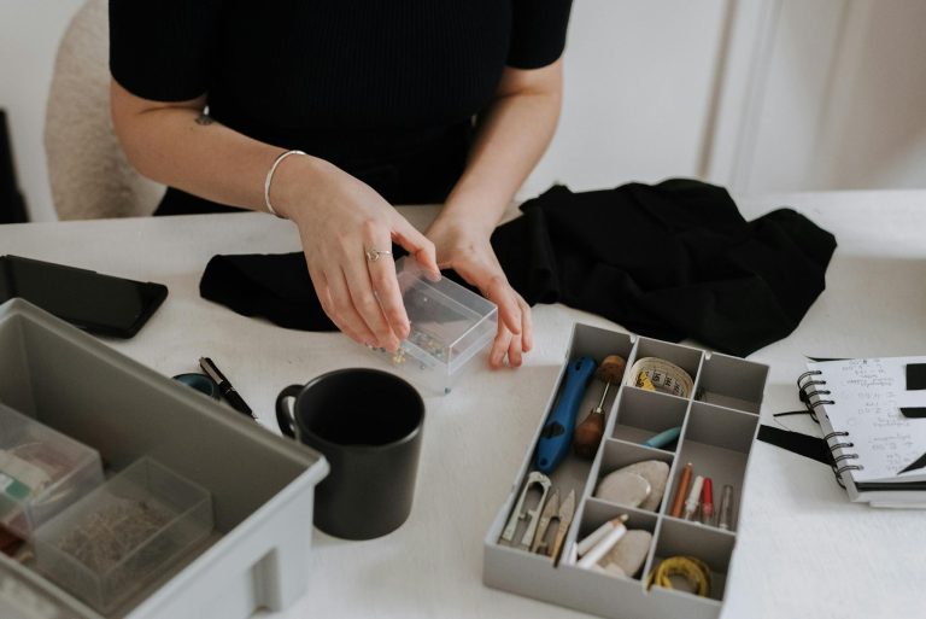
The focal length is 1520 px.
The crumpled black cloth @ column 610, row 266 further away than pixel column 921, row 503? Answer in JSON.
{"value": true}
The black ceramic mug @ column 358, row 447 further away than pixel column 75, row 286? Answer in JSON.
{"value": false}
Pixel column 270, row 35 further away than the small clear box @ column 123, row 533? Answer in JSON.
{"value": true}
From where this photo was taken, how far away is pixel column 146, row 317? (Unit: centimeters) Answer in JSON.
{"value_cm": 116.7}
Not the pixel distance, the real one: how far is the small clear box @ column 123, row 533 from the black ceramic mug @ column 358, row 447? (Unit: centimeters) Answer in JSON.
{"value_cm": 15.3}
